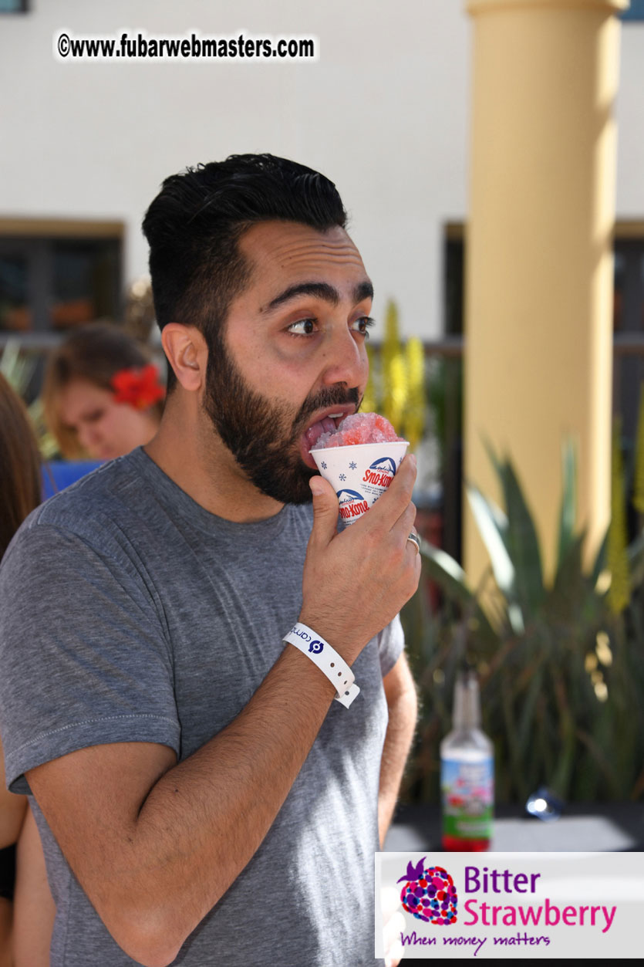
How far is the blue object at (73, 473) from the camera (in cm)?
315.4
